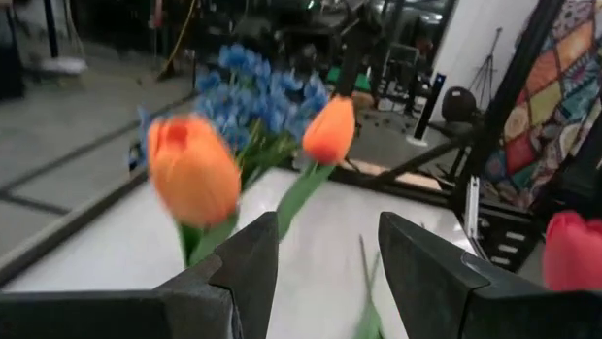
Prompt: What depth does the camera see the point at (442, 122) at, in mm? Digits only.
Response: 3022

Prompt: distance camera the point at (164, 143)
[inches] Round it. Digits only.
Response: 4

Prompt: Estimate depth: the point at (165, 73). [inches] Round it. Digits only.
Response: 175

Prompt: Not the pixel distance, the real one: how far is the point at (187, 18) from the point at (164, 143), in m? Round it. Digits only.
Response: 4.70

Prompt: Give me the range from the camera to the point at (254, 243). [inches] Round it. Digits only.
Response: 3

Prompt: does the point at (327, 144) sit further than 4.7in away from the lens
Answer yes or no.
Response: yes

